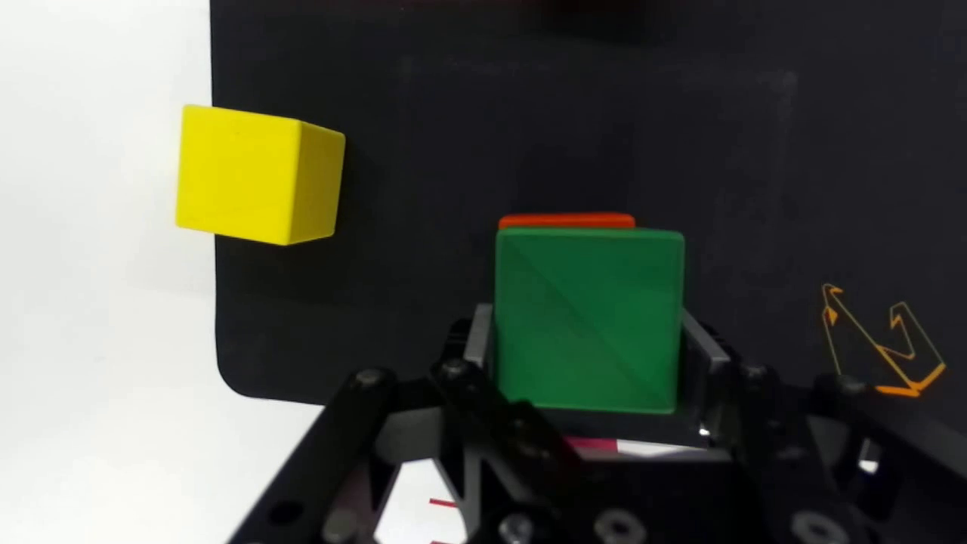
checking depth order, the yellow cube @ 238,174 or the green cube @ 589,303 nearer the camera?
the green cube
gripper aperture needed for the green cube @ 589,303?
2.0 inches
